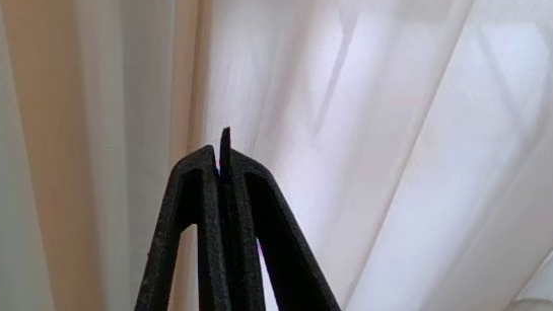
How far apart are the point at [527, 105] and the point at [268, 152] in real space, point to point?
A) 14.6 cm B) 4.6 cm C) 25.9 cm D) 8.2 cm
C

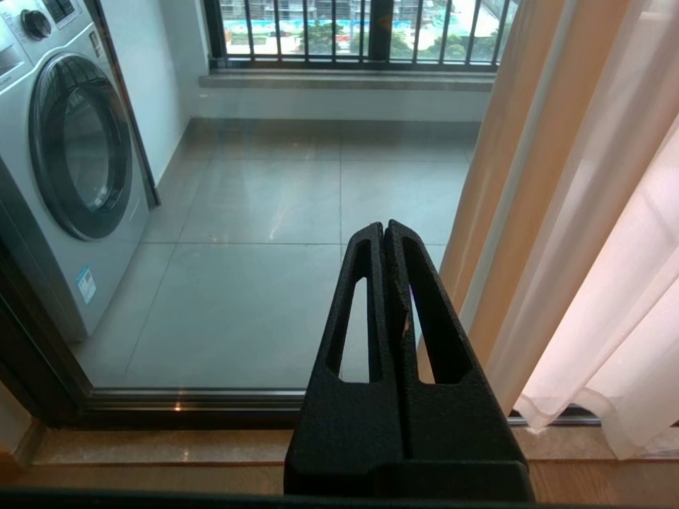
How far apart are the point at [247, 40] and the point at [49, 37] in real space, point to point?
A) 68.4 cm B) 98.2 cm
B

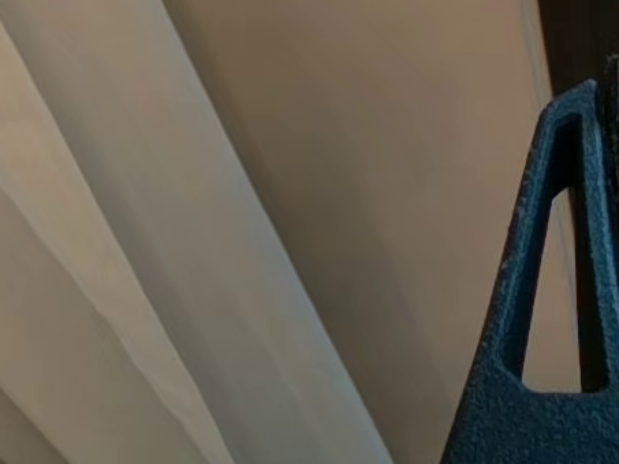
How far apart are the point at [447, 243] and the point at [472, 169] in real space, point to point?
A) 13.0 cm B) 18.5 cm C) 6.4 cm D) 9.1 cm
C

